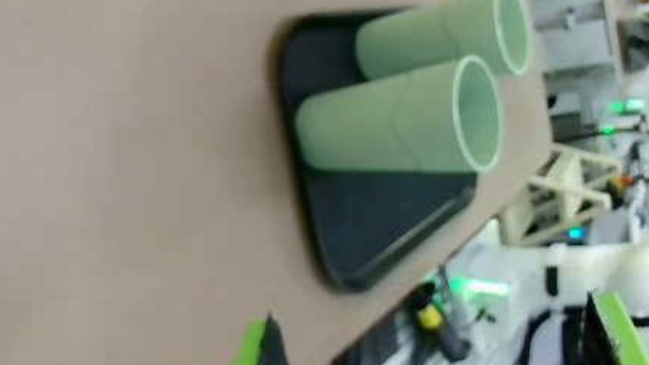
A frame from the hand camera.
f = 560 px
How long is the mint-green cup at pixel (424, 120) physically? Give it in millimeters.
169 millimetres

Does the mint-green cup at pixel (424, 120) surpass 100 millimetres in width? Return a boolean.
false

